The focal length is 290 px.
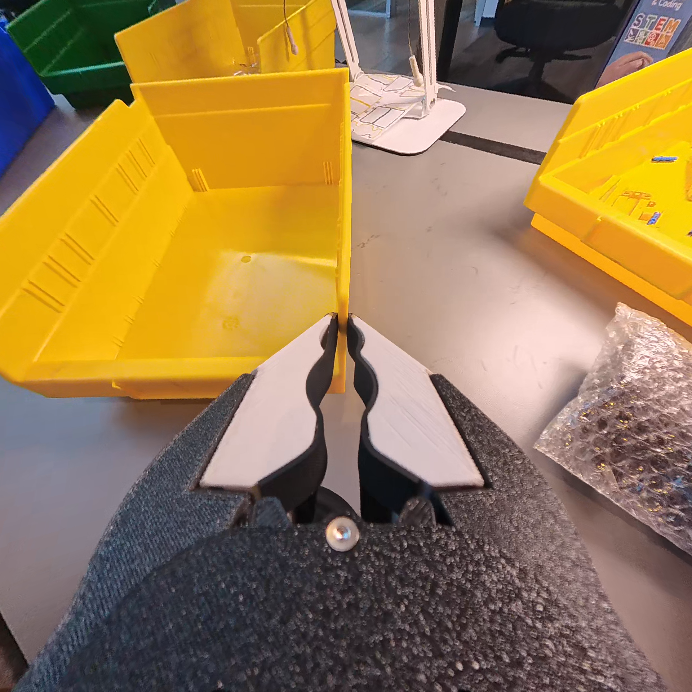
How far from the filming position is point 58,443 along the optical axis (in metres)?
0.21

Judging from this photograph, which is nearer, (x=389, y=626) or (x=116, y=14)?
(x=389, y=626)

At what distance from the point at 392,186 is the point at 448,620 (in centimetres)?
38.1

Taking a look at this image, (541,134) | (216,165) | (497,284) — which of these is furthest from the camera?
(541,134)

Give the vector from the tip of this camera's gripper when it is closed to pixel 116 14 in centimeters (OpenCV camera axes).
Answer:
(-47.5, -67.2, 44.9)

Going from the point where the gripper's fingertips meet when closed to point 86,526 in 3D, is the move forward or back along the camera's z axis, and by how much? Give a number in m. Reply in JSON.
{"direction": "forward", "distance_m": 0.027}

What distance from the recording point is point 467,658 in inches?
1.53

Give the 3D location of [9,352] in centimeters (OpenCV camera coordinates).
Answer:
(-19.8, 0.4, 17.1)

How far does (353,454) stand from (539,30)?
213.5cm

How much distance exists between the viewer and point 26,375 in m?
0.17

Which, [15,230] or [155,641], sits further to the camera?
[15,230]

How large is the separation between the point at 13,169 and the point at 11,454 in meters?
0.46

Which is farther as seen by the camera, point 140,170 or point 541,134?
point 541,134

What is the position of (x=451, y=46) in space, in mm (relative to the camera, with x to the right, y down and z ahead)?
(574, -1631, 1580)

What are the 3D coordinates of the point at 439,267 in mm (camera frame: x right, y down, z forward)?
(89, -74, 274)

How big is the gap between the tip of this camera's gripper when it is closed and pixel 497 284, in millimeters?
177

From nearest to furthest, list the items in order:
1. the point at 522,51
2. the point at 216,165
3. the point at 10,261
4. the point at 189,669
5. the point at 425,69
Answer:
1. the point at 189,669
2. the point at 10,261
3. the point at 216,165
4. the point at 425,69
5. the point at 522,51

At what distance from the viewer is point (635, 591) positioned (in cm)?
14.9

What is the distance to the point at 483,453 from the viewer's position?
0.230 feet

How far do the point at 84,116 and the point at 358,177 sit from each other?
0.52 meters

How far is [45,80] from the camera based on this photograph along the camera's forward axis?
468 millimetres

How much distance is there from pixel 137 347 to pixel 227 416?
21.8 cm

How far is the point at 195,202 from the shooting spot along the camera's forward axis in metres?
0.34

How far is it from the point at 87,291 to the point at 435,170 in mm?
377

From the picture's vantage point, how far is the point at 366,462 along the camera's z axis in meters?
0.07

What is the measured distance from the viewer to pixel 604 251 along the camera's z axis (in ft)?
0.77

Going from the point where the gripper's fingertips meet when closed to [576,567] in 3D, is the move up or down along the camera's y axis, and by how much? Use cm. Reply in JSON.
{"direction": "down", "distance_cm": 5.3}
